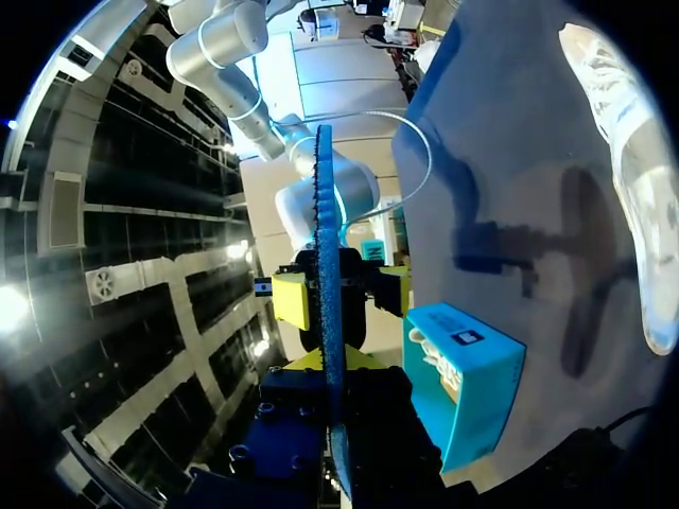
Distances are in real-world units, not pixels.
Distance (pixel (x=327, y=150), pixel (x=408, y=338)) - 25.4 inches
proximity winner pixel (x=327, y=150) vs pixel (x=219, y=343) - pixel (x=327, y=150)
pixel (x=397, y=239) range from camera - 76.3 inches
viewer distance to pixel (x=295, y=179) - 80.2 inches
